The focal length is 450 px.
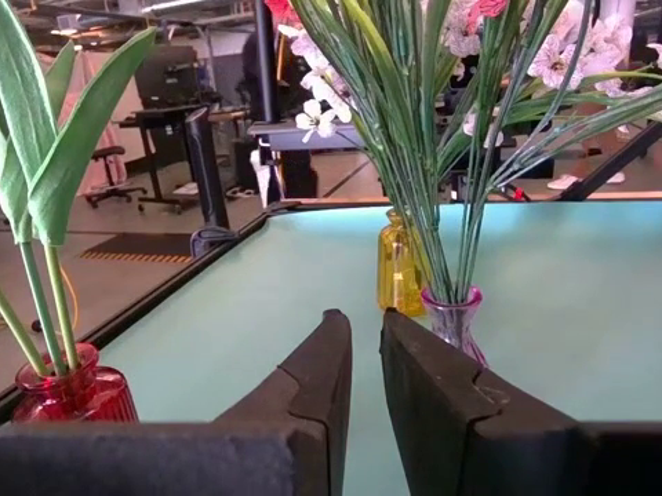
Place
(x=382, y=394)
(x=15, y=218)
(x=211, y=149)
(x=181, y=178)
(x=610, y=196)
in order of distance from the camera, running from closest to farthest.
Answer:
(x=15, y=218)
(x=382, y=394)
(x=610, y=196)
(x=211, y=149)
(x=181, y=178)

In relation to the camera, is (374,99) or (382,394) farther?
(382,394)

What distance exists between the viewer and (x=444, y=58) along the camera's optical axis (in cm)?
22.5

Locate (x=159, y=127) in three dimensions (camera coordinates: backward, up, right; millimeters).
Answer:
(-4293, 1164, -1659)

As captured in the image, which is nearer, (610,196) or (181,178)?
(610,196)

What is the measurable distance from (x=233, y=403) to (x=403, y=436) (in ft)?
1.042

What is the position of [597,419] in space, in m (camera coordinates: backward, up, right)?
(-0.317, -0.123, 0.191)

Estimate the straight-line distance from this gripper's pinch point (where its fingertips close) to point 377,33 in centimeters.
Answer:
15.2

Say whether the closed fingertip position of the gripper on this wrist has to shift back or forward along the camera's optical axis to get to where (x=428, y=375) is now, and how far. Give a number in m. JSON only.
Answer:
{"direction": "back", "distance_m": 0.037}

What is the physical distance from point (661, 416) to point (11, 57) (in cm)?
42.3

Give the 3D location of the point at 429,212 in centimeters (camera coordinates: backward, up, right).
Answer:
(-25.4, 2.0, 5.6)

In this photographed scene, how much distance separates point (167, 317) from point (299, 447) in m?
0.534

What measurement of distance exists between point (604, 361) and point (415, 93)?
0.301m

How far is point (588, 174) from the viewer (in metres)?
0.707

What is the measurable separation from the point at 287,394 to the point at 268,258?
617mm

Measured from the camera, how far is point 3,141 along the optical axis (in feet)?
0.651

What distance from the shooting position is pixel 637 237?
0.603 m

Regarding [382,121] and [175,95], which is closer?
[382,121]

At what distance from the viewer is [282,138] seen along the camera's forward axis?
1149 mm

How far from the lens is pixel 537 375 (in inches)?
14.51

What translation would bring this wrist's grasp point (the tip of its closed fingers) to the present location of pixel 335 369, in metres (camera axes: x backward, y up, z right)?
(0.036, 0.000, -0.008)

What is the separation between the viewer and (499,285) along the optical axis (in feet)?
1.699

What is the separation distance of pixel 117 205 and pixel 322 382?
17.145 feet

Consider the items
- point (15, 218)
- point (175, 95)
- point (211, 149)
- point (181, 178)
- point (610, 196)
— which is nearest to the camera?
point (15, 218)

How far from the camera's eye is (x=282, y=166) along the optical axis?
4.248 feet

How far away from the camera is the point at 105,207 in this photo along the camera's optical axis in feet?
15.704

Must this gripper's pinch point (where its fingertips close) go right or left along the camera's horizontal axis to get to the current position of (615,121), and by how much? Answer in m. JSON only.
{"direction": "right", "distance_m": 0.118}
